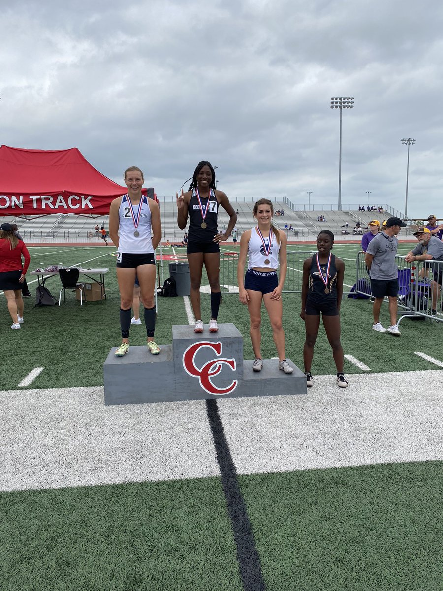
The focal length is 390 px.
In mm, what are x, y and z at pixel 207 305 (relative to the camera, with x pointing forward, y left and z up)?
(9273, 321, -239)

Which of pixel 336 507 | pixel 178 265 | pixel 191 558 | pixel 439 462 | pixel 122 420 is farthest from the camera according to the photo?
pixel 178 265

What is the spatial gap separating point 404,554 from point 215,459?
4.52 feet

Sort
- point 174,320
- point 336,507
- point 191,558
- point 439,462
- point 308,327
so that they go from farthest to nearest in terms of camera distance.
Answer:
point 174,320 > point 308,327 > point 439,462 > point 336,507 > point 191,558

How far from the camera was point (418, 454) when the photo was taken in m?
3.04

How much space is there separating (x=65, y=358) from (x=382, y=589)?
4.64 meters

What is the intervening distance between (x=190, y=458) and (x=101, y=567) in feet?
3.52

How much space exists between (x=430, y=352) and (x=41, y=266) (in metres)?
17.0

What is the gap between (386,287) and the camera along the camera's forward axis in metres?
6.64

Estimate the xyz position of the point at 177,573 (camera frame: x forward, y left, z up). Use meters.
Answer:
(1.98, 0.22, -1.41)

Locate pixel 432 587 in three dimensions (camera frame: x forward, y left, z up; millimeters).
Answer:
(1888, -1021, -1408)

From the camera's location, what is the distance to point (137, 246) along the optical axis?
404 centimetres

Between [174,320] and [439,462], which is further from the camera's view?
[174,320]

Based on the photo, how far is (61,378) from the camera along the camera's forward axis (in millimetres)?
4660

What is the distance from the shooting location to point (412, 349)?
570 cm

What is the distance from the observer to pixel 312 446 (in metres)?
3.16

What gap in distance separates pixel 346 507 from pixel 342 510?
0.17 ft

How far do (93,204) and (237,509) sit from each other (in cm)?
592

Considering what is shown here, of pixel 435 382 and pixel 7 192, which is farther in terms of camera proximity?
pixel 7 192

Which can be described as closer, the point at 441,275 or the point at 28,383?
the point at 28,383

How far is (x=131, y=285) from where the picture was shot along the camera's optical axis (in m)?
4.15

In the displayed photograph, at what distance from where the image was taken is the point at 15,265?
22.2 ft

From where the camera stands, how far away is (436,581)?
1.92m
